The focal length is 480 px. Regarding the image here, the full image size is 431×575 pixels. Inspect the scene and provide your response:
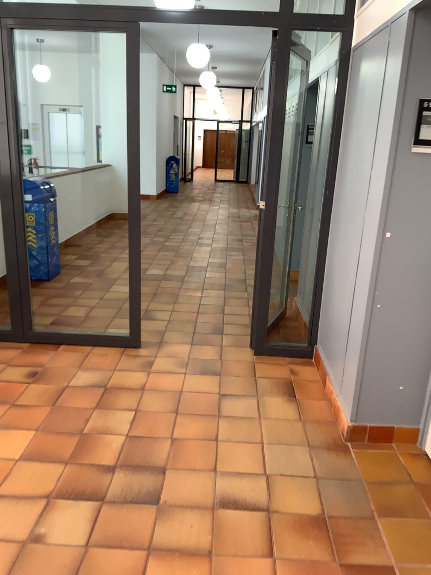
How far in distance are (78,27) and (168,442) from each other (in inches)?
105

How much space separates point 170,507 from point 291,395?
49.1 inches

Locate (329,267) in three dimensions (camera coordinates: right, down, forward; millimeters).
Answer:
(808, -97, 3373)

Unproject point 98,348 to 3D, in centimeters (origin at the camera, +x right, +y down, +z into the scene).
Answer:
(-89, 51, 370)

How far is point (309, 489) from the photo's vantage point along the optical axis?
229 centimetres

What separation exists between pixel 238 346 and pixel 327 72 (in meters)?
2.12

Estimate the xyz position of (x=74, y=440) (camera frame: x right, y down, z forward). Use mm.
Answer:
(-748, 846, 2562)

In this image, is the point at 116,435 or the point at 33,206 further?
the point at 33,206

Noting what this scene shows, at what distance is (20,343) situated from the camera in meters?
3.72

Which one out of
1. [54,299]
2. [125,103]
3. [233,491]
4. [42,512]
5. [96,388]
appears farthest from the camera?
[54,299]

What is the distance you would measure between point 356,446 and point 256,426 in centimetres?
56

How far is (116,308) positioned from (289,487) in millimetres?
2646

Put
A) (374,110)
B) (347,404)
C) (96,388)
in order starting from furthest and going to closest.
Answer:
(96,388) > (347,404) > (374,110)

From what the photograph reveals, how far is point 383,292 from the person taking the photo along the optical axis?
8.05ft

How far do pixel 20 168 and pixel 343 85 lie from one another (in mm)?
2317

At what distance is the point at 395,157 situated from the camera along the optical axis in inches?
89.9

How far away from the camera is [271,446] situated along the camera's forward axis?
259 cm

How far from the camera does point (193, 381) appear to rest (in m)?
3.26

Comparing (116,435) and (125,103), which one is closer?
(116,435)

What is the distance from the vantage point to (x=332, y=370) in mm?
3178

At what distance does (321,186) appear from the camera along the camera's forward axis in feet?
11.5

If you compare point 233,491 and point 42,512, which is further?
point 233,491

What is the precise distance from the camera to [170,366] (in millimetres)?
3477
